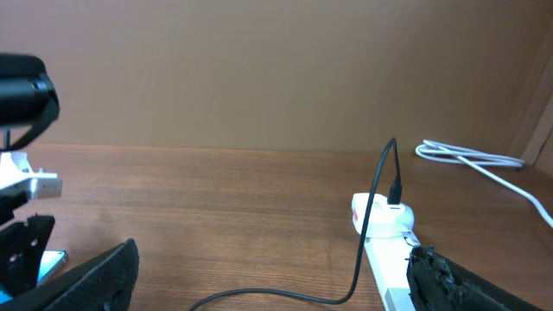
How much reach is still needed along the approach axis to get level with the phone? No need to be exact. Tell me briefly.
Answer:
Still 173 mm.
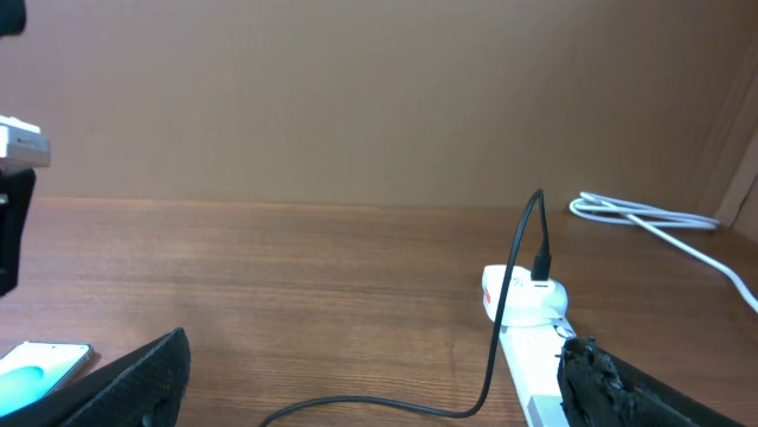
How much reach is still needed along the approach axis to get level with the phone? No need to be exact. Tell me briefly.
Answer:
Still 160 mm.
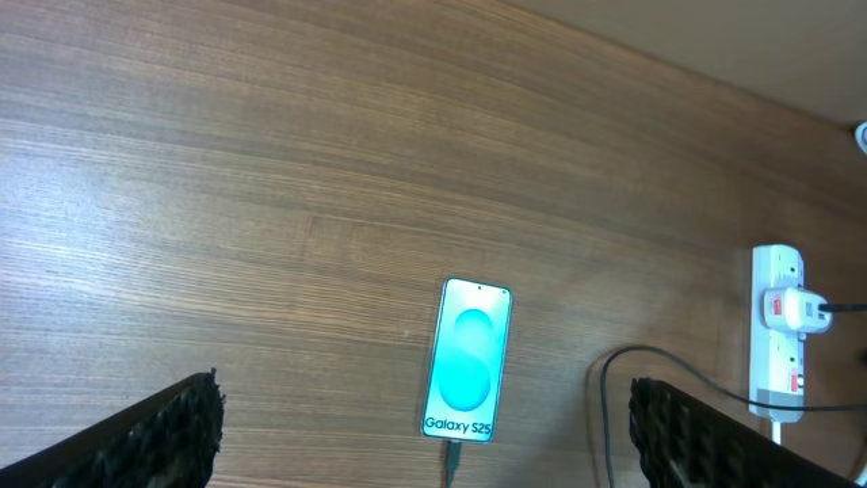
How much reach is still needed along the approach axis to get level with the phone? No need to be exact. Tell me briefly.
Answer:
Still 255 mm.
